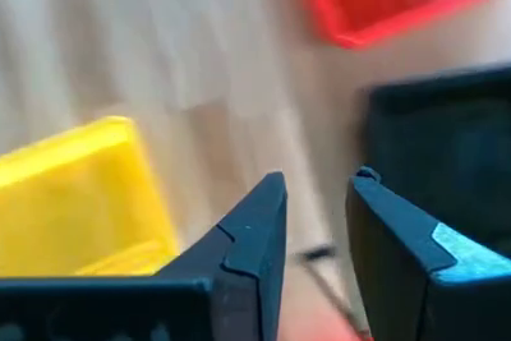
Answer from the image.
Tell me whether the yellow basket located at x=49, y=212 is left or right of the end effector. left
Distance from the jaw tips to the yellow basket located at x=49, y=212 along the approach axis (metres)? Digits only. 0.188
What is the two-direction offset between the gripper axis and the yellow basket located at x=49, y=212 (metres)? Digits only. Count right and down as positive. [-0.196, 0.132]
